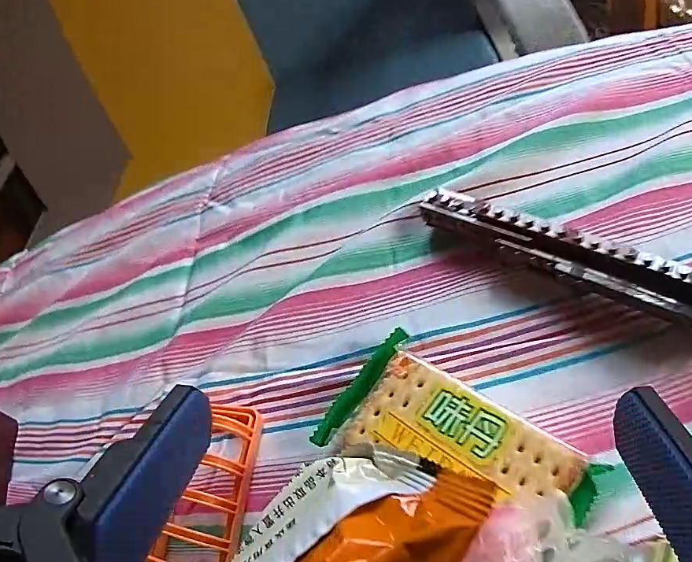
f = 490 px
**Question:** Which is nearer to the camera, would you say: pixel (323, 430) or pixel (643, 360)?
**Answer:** pixel (643, 360)

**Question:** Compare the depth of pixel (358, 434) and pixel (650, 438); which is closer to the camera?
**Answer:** pixel (650, 438)

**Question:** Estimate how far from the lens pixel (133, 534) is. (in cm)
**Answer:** 7.4cm

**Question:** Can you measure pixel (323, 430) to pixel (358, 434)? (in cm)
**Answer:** 2.0cm

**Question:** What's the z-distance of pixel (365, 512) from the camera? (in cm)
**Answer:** 13.2cm

